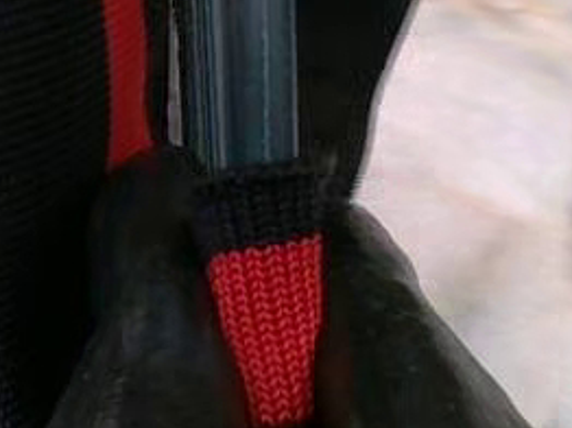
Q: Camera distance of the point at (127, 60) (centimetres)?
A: 9.5 centimetres
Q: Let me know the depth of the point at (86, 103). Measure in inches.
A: 3.6 inches
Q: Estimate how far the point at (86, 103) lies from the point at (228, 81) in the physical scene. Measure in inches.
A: 0.6 inches
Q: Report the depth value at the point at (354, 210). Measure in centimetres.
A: 8.1 centimetres
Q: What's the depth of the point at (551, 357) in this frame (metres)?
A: 0.738 metres
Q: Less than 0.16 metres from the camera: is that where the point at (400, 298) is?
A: yep
